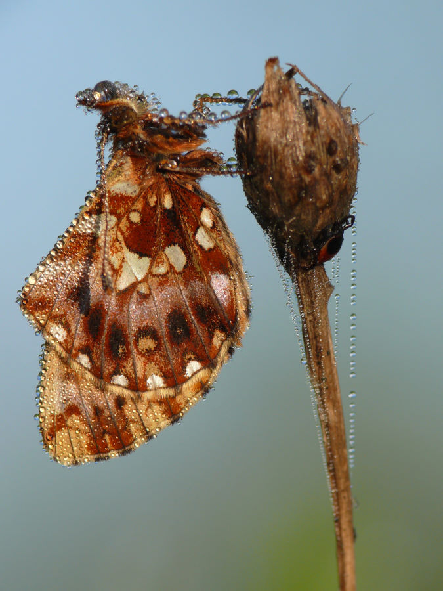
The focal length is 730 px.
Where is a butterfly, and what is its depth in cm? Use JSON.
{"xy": [134, 285], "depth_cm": 5.5}
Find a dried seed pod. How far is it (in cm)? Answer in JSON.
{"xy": [298, 166], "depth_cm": 4.4}
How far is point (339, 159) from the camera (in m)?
0.04
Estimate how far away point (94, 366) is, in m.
0.06
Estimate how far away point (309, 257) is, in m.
0.05
